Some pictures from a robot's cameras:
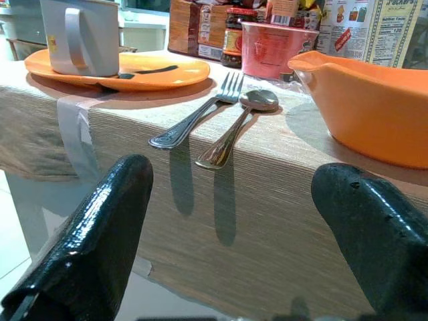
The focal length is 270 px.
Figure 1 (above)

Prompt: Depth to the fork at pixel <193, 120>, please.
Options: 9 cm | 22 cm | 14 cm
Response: 22 cm

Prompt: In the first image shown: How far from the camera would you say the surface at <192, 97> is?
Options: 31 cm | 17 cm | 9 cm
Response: 31 cm

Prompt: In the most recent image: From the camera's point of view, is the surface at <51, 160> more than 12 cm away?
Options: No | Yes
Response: Yes

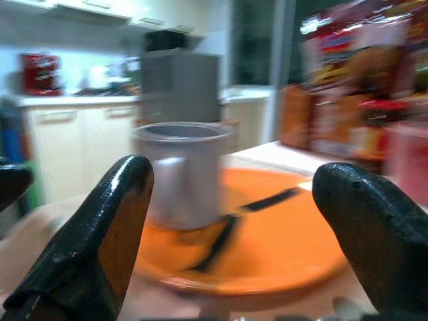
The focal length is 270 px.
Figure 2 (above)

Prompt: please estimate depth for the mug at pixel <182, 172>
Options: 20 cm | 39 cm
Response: 20 cm

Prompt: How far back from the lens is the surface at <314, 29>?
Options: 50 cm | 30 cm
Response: 50 cm

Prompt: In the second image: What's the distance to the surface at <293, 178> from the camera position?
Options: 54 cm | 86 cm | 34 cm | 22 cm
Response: 34 cm

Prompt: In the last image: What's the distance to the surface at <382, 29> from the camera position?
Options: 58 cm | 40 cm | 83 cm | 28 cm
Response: 40 cm

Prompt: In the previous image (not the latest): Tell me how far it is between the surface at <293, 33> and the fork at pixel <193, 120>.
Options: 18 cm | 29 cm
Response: 29 cm

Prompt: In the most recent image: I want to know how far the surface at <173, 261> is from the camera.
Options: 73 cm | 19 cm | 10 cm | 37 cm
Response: 19 cm

